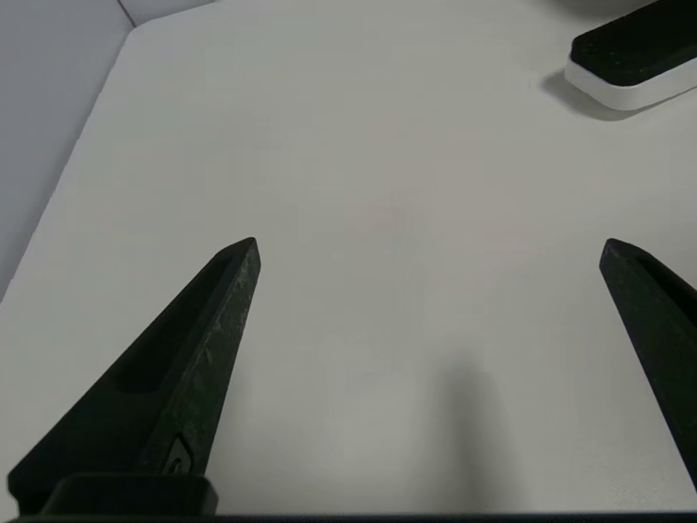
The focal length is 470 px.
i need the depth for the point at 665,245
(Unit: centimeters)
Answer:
22.5 cm or so.
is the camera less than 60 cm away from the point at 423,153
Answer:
yep
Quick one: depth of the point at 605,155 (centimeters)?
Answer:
The camera is 26.6 cm from the point at 605,155.
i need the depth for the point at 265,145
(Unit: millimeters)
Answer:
About 353 mm.
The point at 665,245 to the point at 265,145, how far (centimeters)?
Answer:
About 26.8 cm.
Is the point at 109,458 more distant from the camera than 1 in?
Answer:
yep
